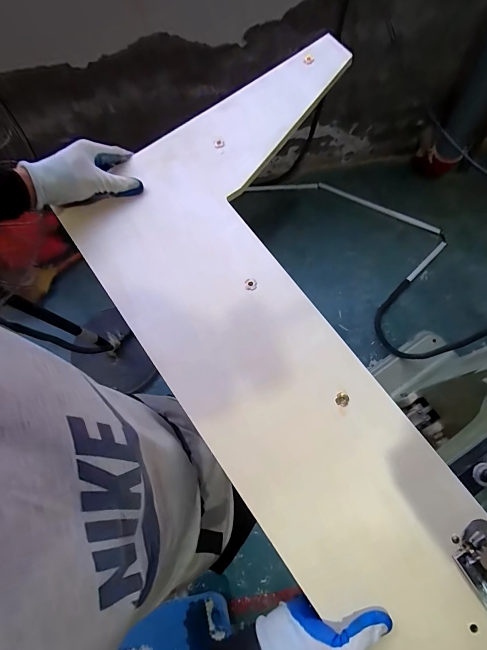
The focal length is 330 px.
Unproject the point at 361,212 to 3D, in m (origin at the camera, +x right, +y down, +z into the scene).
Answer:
(0.577, -0.523, 1.573)

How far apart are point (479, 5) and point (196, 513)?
1716 mm

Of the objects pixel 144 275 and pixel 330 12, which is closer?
pixel 144 275

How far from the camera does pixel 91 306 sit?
162.3 cm

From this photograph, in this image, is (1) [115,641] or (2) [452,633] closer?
(1) [115,641]

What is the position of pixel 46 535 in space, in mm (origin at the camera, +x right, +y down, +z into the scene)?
(-122, 135, 215)

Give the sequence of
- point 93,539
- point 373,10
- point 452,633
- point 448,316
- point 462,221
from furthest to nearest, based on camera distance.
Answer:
1. point 462,221
2. point 448,316
3. point 373,10
4. point 452,633
5. point 93,539

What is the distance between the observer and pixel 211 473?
1.751 ft

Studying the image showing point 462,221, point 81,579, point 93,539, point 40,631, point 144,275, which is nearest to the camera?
point 40,631

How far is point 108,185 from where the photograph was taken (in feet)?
1.751

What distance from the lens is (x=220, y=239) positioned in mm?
484

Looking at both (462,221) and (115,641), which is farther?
(462,221)

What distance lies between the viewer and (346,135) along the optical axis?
154.5cm

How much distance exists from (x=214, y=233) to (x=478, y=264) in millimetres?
1592

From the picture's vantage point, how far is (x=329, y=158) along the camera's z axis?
5.456ft

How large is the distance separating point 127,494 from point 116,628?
3.75 inches

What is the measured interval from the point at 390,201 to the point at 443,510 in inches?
68.03

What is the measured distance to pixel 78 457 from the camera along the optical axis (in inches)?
10.18

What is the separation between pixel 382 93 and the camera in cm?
134.4

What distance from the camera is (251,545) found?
1213 millimetres

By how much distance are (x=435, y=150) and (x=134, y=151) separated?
139.1cm

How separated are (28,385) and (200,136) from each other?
46.4 centimetres

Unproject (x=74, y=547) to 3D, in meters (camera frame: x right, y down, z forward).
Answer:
(-0.113, 0.153, 0.229)
